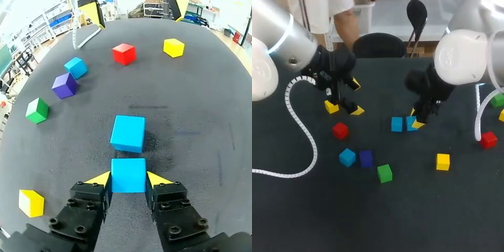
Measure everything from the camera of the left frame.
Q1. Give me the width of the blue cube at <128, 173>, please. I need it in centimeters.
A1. 2.9 centimeters

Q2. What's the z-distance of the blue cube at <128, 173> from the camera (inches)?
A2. 3.8 inches

